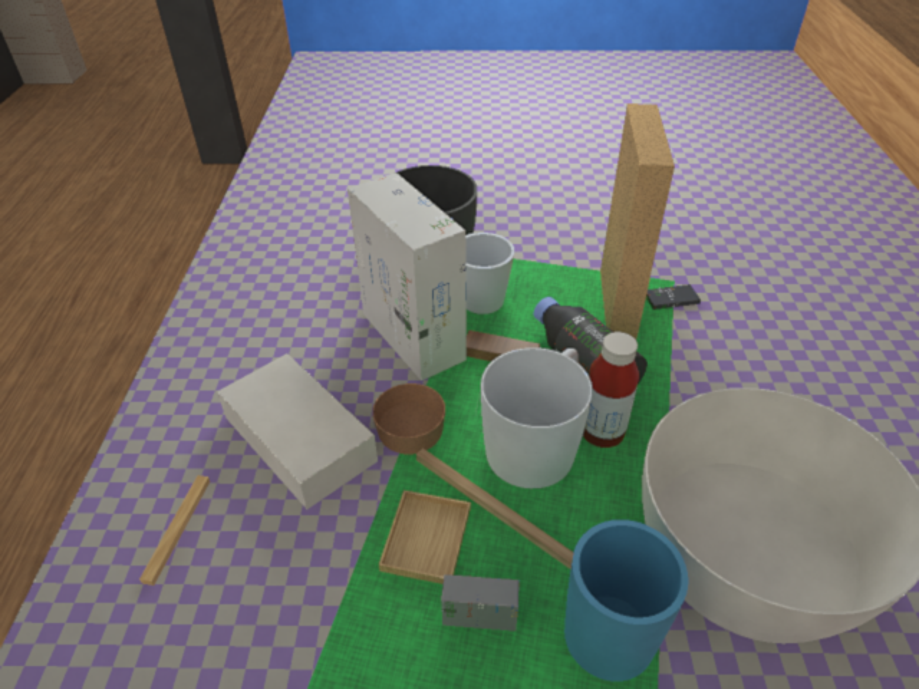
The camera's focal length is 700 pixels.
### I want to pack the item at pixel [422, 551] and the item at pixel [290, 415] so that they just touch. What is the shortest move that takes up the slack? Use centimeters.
Approximately 5 cm

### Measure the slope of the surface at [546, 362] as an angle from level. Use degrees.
Approximately 89°

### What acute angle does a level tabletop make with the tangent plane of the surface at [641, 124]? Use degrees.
Approximately 1°

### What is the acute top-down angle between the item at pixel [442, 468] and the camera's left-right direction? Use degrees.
Approximately 40°

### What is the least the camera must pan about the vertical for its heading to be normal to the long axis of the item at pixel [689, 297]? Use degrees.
Approximately 10°

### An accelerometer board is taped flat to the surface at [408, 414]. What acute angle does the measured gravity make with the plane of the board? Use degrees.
Approximately 90°

